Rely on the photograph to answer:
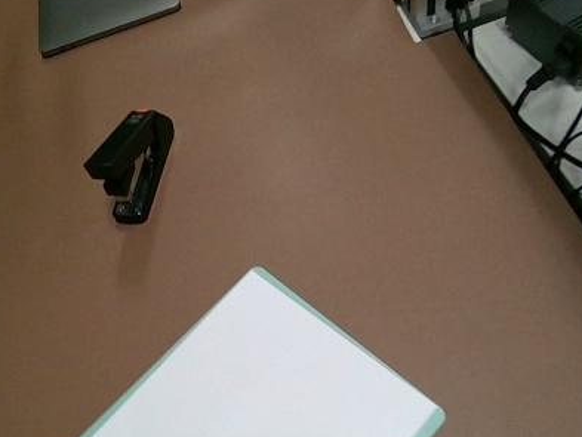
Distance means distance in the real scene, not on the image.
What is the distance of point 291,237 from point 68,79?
0.419 metres

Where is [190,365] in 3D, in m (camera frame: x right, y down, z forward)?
(-0.092, 0.134, 0.508)

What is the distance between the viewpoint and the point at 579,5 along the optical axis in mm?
611

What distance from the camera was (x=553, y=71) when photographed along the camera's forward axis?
2.037 ft

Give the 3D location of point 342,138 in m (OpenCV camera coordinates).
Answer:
(0.054, -0.085, 0.633)

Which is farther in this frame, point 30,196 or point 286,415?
point 30,196

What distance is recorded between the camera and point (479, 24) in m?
0.705

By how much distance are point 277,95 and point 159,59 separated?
18.6cm

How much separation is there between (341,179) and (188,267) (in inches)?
7.10

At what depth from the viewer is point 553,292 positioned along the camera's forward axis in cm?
49.8

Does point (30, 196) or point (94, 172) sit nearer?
point (94, 172)

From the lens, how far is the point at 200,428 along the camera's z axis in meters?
0.473

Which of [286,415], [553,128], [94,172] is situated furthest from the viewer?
[553,128]

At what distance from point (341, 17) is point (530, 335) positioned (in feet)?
1.505

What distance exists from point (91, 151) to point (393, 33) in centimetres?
39.0

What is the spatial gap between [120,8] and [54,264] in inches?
16.34

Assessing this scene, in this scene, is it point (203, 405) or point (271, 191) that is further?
point (271, 191)

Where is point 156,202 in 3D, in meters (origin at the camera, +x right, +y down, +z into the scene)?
(-0.149, -0.018, 0.626)

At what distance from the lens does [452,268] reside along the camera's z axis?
1.723ft

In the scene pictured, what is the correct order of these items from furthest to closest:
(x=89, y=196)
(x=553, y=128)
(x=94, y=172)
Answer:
1. (x=89, y=196)
2. (x=553, y=128)
3. (x=94, y=172)

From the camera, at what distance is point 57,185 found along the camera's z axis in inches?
26.22

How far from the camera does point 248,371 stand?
49.7cm

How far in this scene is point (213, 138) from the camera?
66.5 cm
